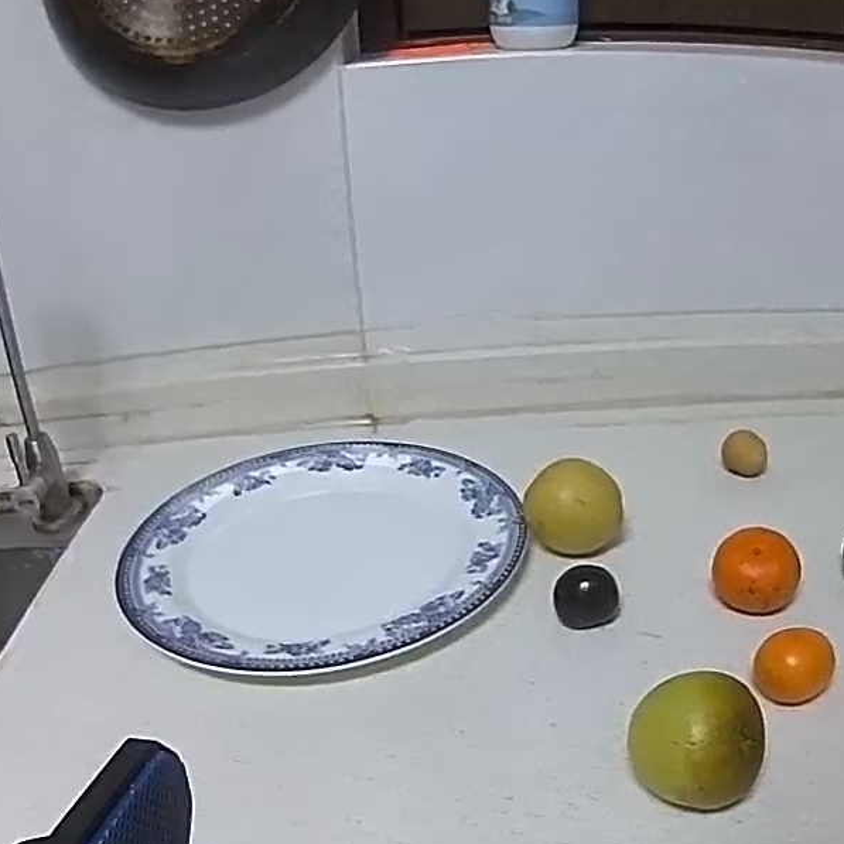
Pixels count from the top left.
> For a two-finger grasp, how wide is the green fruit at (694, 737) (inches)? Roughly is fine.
~2 in
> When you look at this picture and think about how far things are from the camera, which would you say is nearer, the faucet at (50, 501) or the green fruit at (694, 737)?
The green fruit
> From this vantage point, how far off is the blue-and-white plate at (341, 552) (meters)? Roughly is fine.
~0.45 m
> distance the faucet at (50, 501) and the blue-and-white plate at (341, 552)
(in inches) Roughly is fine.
~9 in
